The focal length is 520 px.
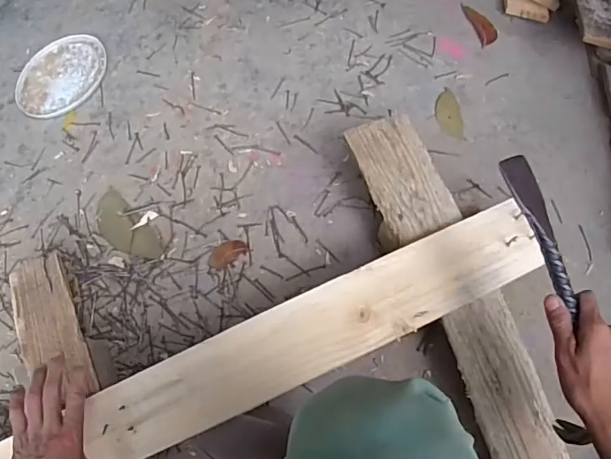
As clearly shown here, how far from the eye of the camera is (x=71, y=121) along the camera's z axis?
2.857 ft

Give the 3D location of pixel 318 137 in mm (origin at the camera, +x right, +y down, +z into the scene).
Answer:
(21, -148, 826)

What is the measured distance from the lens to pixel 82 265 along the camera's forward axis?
75.4 cm

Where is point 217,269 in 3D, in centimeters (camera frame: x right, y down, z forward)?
(-12.6, 5.7, 74.0)

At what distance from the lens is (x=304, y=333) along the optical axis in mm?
581

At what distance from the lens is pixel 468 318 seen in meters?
0.61

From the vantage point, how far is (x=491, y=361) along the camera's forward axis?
594mm

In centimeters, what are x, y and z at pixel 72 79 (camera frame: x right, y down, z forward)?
(-42.9, -30.0, 88.9)

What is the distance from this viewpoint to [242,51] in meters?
0.91

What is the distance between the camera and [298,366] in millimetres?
570

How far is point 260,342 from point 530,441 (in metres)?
0.35

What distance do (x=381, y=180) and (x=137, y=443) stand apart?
1.462 feet

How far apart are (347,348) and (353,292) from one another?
2.64 inches

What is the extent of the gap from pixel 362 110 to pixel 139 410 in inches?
22.67

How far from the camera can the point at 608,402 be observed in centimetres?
38.2

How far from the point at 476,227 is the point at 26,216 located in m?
0.70

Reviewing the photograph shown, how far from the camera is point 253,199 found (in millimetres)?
785
